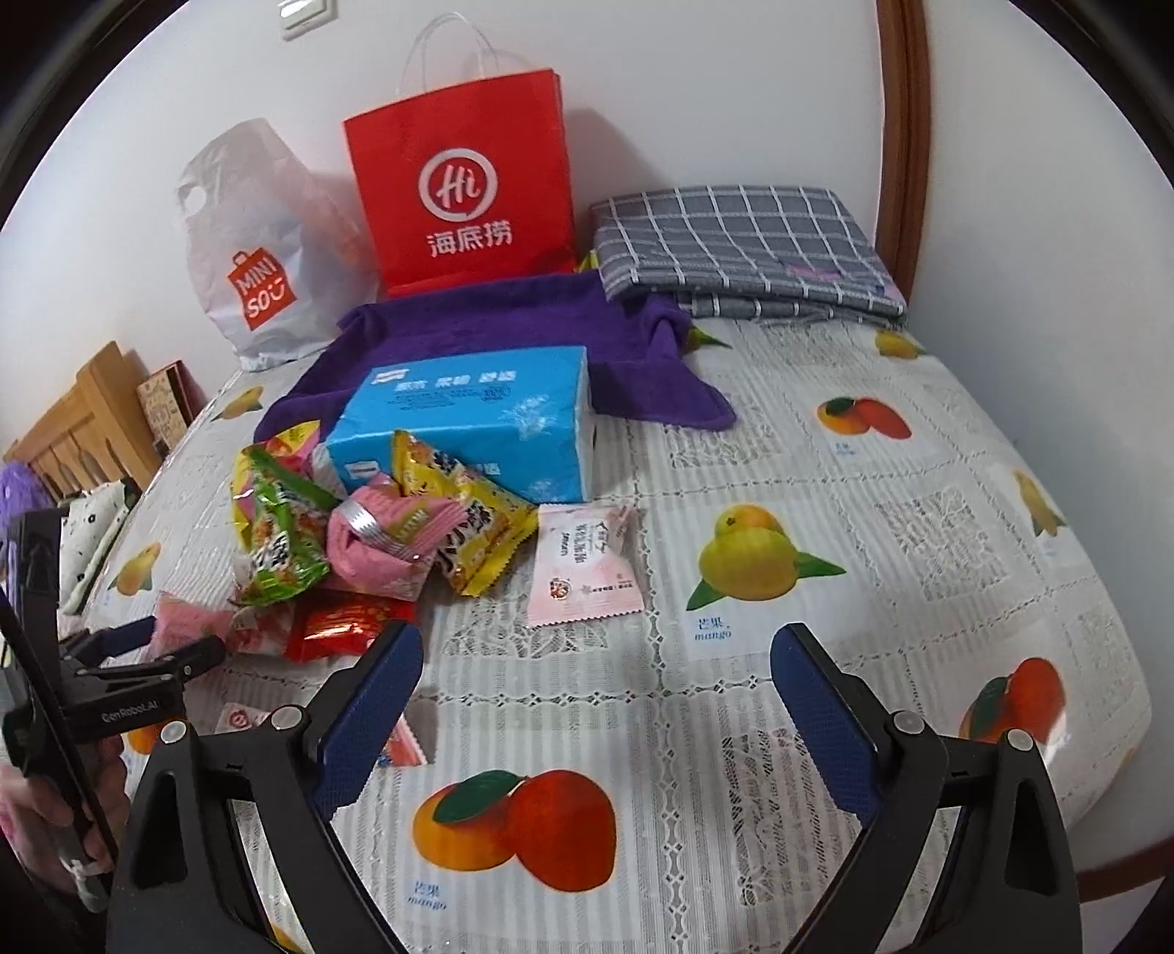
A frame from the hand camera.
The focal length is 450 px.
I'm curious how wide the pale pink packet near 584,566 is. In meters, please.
0.046

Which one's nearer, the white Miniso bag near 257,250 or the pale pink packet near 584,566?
pale pink packet

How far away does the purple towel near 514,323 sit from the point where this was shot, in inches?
17.1

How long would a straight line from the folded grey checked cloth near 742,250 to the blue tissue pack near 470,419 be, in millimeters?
378

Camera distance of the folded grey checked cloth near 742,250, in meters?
0.425

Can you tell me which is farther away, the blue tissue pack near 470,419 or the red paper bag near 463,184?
red paper bag

